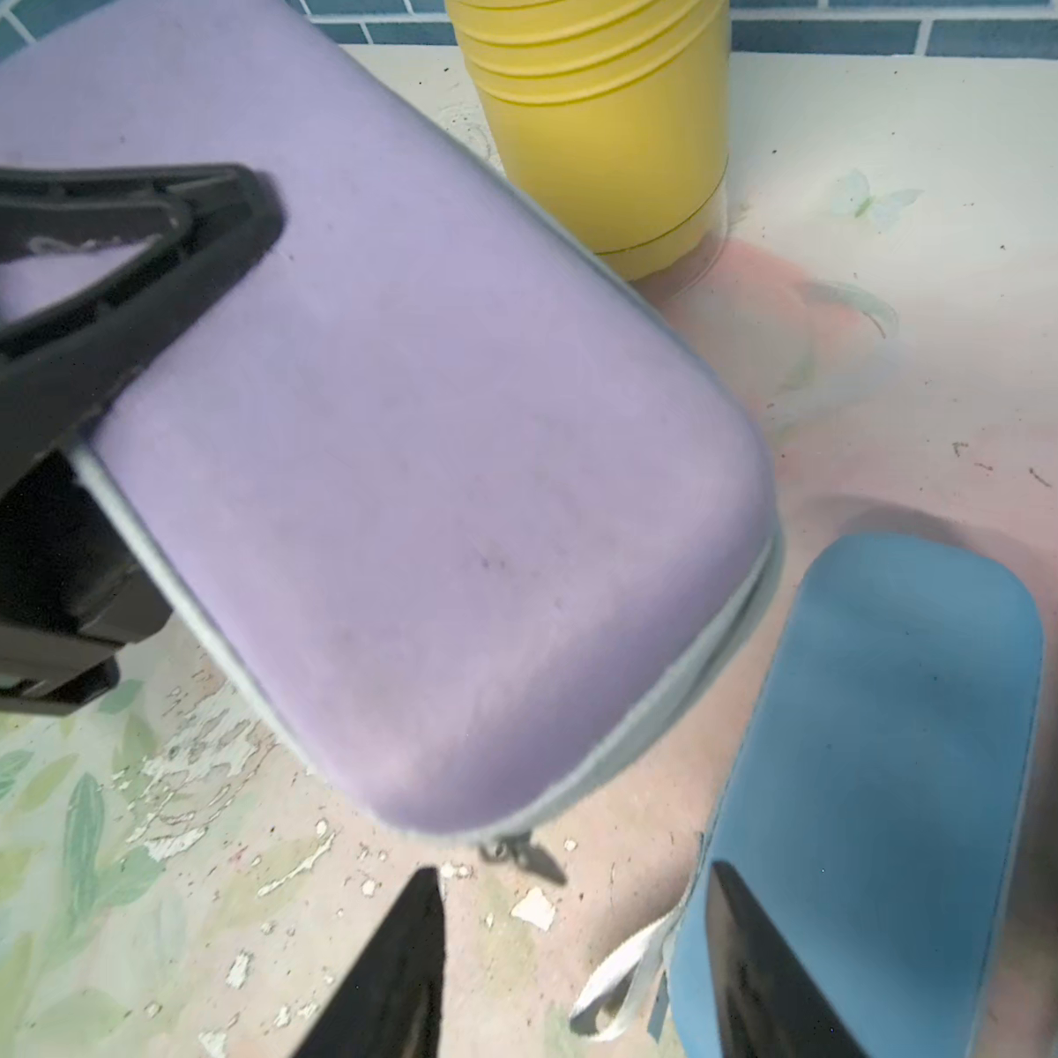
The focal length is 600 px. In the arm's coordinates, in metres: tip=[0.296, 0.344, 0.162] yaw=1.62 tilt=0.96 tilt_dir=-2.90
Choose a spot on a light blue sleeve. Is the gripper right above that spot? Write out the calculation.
Light blue sleeve: at (886, 734)
Going straight down, the gripper lands at: (662, 882)
Error right in the image ≈ 0.077 m
Error up in the image ≈ 0.039 m
Image right, in the arm's axes = (cos(yaw), sin(yaw)) = (cos(1.62), sin(1.62)) = (-0.049, 0.999)
Image up, in the arm's axes = (-sin(yaw), cos(yaw)) = (-0.999, -0.049)
Move = error right × image right + error up × image up = 0.077 × (-0.049, 0.999) + 0.039 × (-0.999, -0.049) = (-0.043, 0.075) m
New position = tip + move = (0.296, 0.344) + (-0.043, 0.075) = (0.253, 0.419) m
Length of the move = √((-0.043)² + 0.075²) = 0.086 m
Lined up (within 0.02 m)? 0.086 ≥ 0.02, so no
